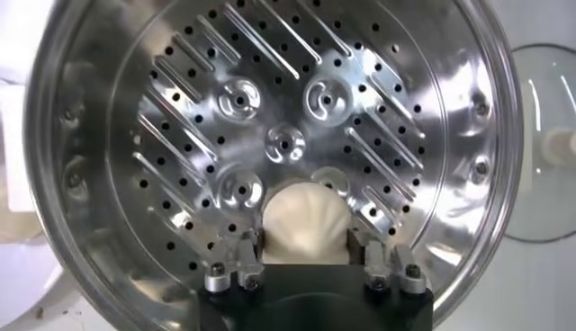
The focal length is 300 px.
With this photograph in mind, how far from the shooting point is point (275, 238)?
22.7 cm

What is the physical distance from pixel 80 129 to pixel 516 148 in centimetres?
28.6

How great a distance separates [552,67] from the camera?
0.44 m

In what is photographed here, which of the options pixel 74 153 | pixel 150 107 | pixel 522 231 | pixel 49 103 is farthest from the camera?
pixel 522 231

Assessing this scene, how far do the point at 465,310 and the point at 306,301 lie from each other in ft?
1.38

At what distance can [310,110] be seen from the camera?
24.7 cm

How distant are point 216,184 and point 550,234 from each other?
50.5cm

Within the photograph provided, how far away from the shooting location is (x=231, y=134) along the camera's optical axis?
24.1 cm

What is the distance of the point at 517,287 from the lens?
443mm

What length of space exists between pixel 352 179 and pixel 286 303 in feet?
0.47

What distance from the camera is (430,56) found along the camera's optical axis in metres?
0.24

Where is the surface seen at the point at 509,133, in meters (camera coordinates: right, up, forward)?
(0.144, 0.022, 0.192)

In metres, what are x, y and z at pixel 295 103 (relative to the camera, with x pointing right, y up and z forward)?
(0.004, 0.052, 0.245)

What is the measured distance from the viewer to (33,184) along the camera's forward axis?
161 mm

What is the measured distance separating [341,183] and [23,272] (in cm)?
39.0

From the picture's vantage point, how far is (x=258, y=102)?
0.793ft

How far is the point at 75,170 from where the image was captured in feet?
0.62

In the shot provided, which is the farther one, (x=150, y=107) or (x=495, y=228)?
(x=150, y=107)

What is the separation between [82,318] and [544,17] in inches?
29.99

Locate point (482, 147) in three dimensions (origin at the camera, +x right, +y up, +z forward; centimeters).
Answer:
(13.9, 1.4, 21.3)

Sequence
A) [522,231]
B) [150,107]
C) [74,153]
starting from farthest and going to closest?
[522,231], [150,107], [74,153]

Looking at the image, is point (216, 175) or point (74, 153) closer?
point (74, 153)
